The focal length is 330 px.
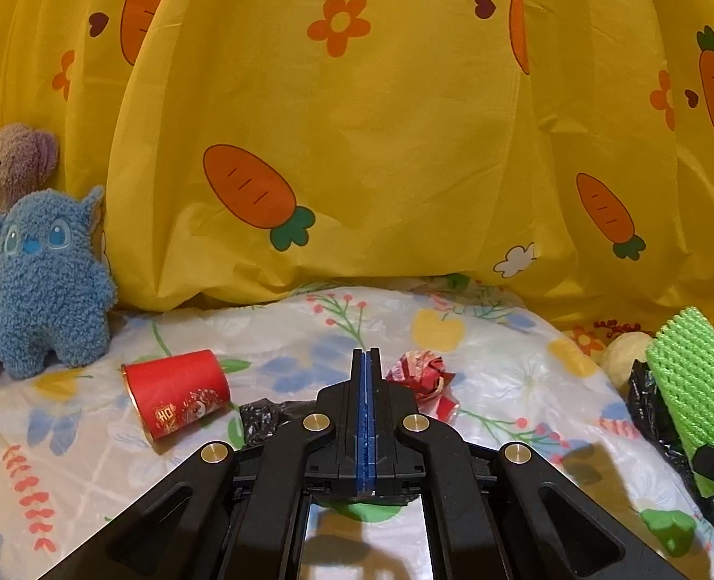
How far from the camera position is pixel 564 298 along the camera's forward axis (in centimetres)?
50.5

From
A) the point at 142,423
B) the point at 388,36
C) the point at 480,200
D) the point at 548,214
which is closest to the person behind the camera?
the point at 142,423

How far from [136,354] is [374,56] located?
40.3 centimetres

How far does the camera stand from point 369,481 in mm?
66

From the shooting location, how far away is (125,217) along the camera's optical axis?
26.3cm

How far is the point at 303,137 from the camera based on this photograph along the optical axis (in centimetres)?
34.5

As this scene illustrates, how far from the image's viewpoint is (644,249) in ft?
1.22

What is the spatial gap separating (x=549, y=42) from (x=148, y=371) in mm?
619

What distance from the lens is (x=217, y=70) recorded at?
0.924 feet

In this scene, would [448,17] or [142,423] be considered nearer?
[142,423]

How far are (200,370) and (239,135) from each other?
0.27m

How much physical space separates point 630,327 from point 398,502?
596 millimetres

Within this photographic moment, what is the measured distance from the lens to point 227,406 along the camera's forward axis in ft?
0.87

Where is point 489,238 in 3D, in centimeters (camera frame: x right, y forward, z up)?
(16.0, 36.8, 6.2)

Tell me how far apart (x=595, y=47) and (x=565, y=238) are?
0.32 meters

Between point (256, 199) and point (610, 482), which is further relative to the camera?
point (256, 199)

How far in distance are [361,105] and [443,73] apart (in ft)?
0.31

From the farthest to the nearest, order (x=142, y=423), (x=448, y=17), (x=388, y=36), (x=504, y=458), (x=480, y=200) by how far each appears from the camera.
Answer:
(x=480, y=200) > (x=388, y=36) > (x=448, y=17) > (x=142, y=423) > (x=504, y=458)

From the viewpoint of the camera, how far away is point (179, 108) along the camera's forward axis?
0.25 m

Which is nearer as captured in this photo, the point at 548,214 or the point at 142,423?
the point at 142,423

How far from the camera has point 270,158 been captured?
0.36 m

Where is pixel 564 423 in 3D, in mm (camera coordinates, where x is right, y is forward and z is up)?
(209, 261, -138)

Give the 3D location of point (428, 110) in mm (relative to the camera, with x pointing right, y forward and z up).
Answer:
(71, 286, 181)
